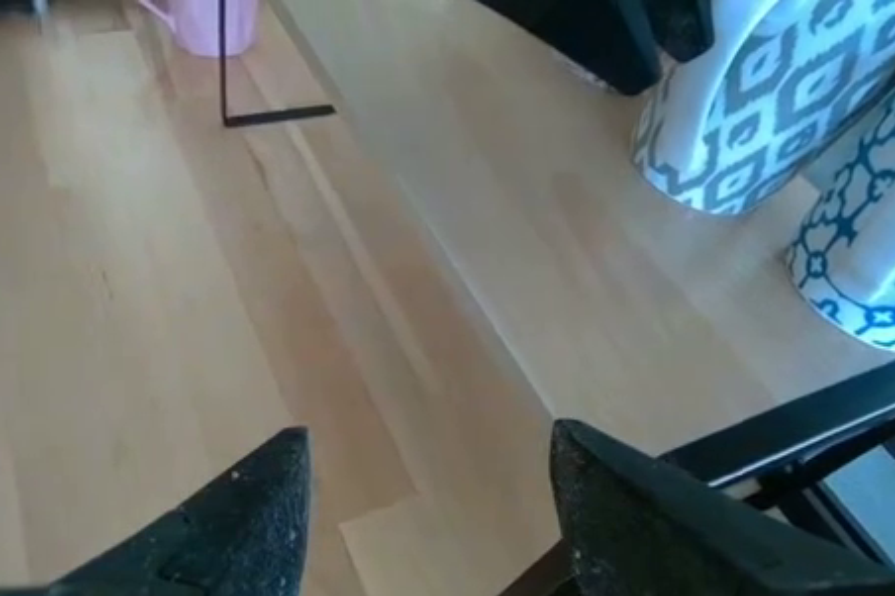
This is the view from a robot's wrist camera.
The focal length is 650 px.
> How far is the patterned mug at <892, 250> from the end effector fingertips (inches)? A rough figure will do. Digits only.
8
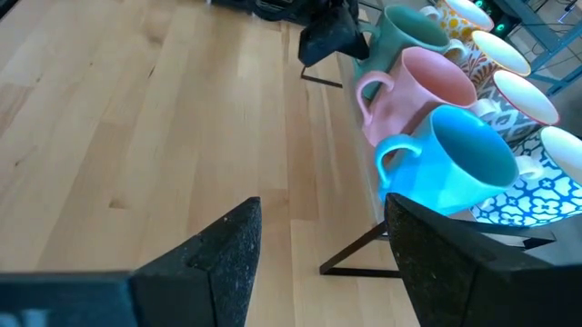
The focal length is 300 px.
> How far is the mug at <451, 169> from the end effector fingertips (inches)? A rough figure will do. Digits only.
7
